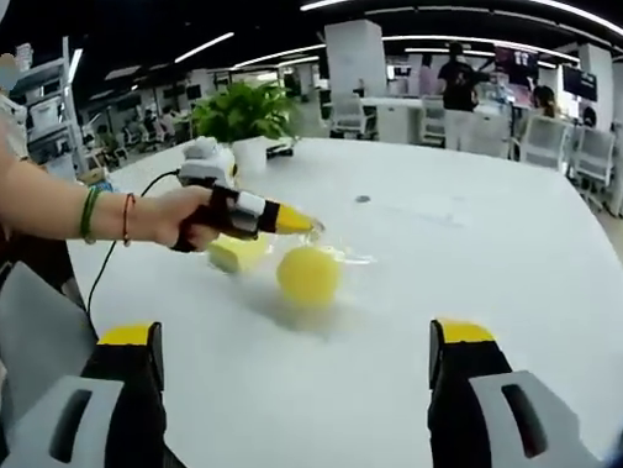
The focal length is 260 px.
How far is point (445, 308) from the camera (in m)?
0.293
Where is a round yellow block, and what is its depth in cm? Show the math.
Pixel: (309, 271)
Endpoints: (277, 268), (337, 284)
Size in pixels = sqrt((337 - 277)^2 + (284 - 268)^2) = 62 px
Actual size: about 7.9 cm
Distance from the camera = focal length * actual size / size in pixels = 260 * 7.9 / 62 = 33.1 cm
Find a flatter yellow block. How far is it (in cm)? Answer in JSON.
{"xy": [232, 254], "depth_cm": 42.0}
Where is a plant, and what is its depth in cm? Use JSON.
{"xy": [248, 110], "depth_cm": 77.2}
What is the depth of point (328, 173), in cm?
80.6
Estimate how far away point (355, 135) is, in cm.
339.9
